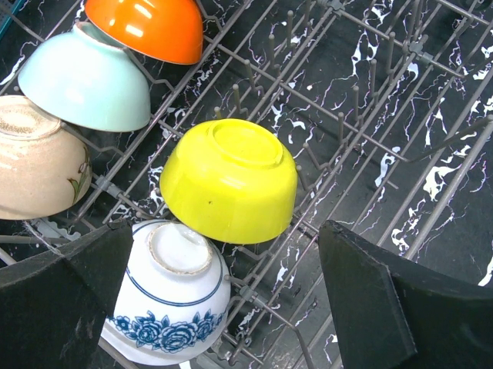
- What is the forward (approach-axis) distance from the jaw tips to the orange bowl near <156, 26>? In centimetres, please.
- Around 22cm.
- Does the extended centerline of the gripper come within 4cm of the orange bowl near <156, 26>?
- No.
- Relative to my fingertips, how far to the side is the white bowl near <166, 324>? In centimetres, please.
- Left by 4cm.
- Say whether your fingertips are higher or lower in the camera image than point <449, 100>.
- Lower.
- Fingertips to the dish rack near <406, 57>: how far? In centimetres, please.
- Around 36cm.
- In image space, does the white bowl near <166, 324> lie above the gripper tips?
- No.
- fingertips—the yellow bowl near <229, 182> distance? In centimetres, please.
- Around 8cm.
